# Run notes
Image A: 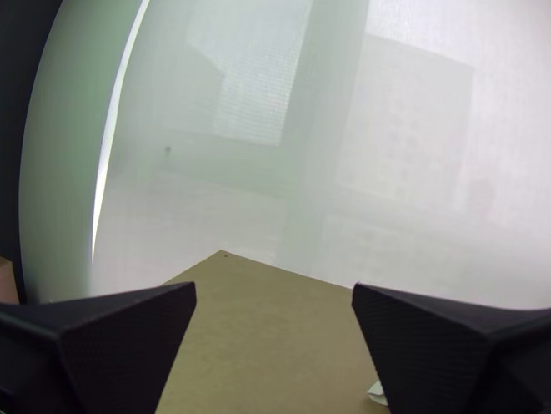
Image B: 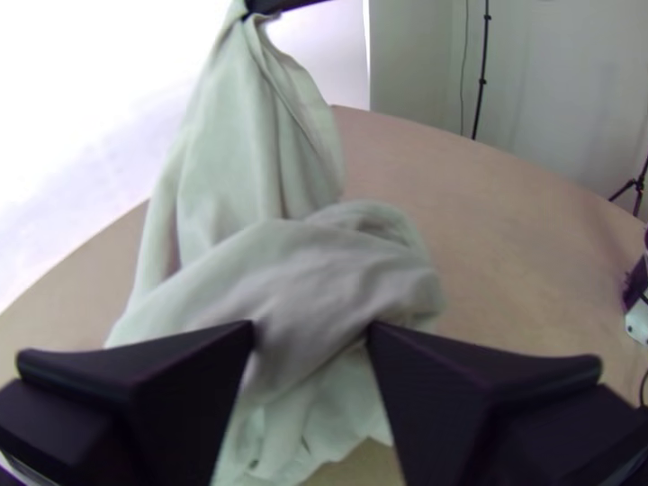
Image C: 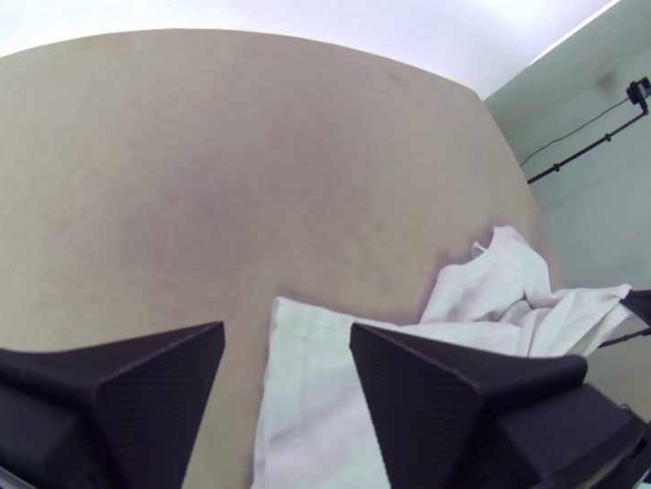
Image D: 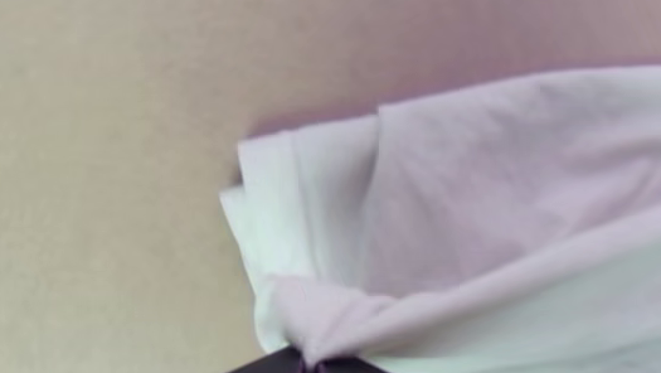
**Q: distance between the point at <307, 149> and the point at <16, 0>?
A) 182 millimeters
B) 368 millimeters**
A)

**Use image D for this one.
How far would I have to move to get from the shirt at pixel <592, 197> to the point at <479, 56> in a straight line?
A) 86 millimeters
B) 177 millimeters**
A)

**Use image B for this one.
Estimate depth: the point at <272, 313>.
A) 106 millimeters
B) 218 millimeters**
A)

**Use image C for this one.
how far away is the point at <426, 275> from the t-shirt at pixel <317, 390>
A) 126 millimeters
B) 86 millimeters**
A)

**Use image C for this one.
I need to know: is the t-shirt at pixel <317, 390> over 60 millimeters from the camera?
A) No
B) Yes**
B)

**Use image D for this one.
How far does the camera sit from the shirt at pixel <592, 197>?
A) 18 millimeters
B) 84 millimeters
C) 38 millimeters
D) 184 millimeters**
D)

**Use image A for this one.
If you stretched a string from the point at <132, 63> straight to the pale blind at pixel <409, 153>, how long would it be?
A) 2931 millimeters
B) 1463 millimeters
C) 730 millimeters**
C)

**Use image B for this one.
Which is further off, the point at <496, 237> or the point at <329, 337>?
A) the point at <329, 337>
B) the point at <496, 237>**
B)

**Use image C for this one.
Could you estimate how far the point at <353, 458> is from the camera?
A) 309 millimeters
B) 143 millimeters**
B)

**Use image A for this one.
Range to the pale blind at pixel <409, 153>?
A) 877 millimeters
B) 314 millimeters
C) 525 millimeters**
C)

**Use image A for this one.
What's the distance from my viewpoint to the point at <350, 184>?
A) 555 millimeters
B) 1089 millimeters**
A)

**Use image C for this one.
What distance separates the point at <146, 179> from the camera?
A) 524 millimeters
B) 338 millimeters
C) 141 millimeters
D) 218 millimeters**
C)

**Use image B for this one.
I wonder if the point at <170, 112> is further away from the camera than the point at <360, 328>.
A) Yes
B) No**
A)

